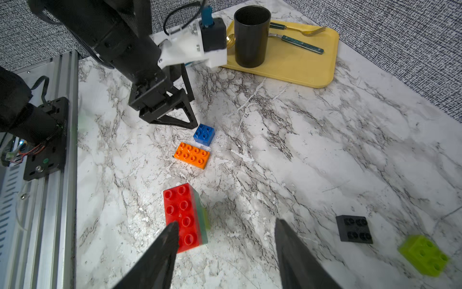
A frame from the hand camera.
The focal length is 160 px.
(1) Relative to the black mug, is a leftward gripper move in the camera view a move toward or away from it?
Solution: away from
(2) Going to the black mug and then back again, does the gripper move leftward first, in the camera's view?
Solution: no
